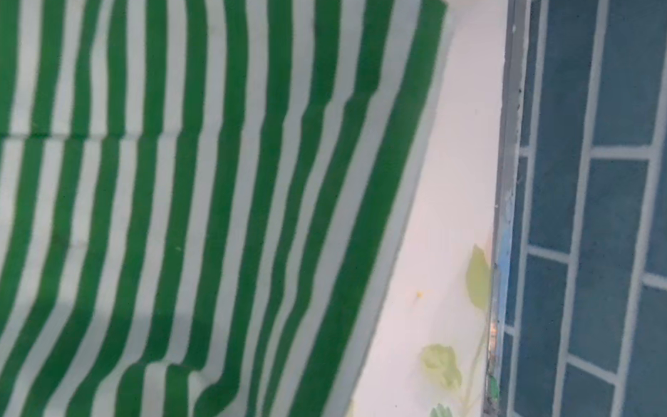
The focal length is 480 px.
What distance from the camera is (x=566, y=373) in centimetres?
34.7

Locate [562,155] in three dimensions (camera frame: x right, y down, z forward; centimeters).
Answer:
(14.4, -2.9, 35.1)

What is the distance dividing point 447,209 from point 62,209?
0.767 ft

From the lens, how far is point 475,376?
328 millimetres

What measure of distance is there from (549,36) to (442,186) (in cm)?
13.4

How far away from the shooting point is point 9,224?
0.101m

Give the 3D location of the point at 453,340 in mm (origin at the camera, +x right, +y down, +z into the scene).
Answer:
(74, 80, 315)

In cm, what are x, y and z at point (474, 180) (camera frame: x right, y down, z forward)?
(8.0, -1.3, 30.8)

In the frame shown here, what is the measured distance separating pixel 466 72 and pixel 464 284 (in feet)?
0.377

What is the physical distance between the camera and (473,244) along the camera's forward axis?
0.313 m

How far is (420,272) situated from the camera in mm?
296

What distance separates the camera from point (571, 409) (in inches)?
13.56

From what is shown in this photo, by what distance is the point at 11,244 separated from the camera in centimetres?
10.1

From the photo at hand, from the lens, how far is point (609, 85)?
1.067 ft

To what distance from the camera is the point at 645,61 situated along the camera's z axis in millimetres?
307
